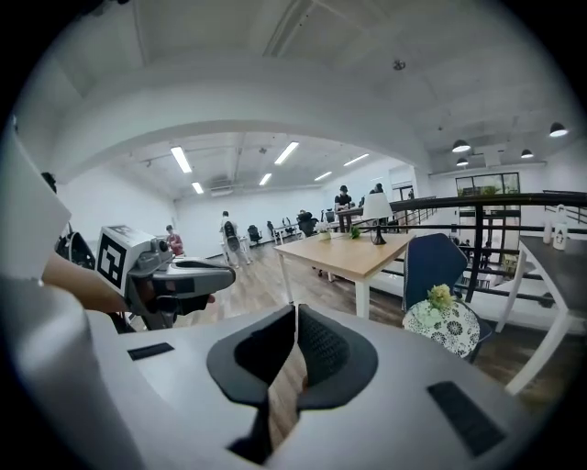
* **closest between the point at (379,139) and the point at (423,284):** The point at (423,284)
* **closest between the point at (410,248) and the point at (373,180):** The point at (410,248)
* **closest between the point at (304,139) and the point at (210,239):** The point at (304,139)
* **measured depth of the point at (404,273):** 0.7 m
* **spatial distance the point at (373,180) to the point at (379,139):** 3.7 m
